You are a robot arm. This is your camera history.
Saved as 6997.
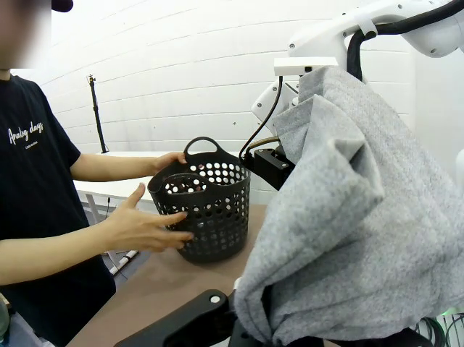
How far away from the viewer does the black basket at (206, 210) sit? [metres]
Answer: 0.51 meters
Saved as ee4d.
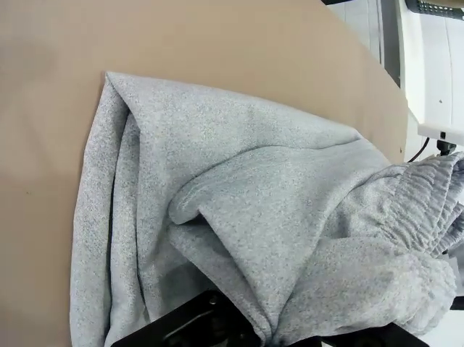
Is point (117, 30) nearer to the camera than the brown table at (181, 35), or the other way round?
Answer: Point (117, 30)
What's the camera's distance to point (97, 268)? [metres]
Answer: 0.11 meters
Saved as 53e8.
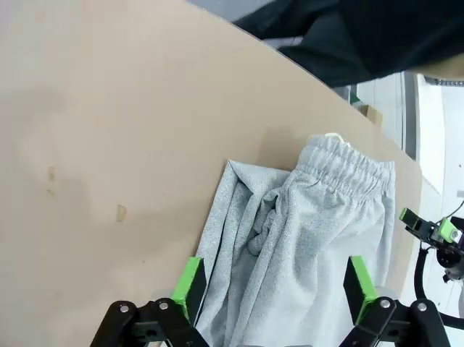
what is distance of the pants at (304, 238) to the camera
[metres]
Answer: 0.22 meters
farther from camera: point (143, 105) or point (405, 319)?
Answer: Point (143, 105)
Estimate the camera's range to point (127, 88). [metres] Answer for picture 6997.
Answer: 1.96 meters
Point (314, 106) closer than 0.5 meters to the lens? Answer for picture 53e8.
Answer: Yes
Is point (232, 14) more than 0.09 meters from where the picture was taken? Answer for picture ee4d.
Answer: Yes
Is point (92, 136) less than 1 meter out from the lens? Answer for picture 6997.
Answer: No
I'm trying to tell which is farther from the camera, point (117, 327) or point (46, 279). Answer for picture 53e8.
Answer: Point (46, 279)
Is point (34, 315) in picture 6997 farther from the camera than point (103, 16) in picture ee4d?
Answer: Yes
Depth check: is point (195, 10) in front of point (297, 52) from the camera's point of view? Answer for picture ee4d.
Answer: Yes
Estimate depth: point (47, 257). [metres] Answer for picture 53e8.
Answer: 0.15 meters
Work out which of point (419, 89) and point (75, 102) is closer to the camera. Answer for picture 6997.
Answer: Point (419, 89)
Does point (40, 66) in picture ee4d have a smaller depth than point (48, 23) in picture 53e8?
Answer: Yes
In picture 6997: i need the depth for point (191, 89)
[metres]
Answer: 1.79 meters
